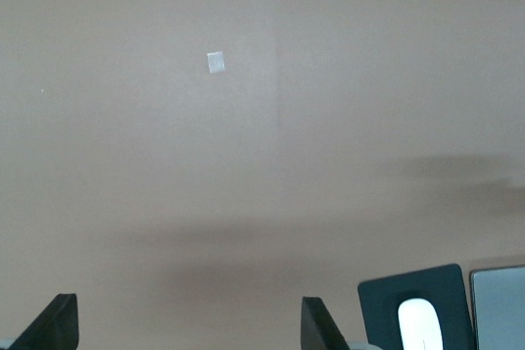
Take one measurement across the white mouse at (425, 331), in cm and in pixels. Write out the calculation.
Real size ≈ 5.9 cm
Edges: (401, 336), (440, 329)
Apparent size = √((440 - 401)² + (336 - 329)²) = 40 px
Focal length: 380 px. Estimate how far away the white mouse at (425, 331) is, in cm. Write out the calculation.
Depth = focal length · real size / apparent size = 380 · 5.9 / 40 = 56.0 cm
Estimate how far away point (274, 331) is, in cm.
60.5
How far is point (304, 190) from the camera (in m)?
0.59
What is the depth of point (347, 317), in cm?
59.8
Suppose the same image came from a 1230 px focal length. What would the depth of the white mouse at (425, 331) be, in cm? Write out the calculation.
Depth = focal length · real size / apparent size = 1230 · 5.9 / 40 = 181.4 cm
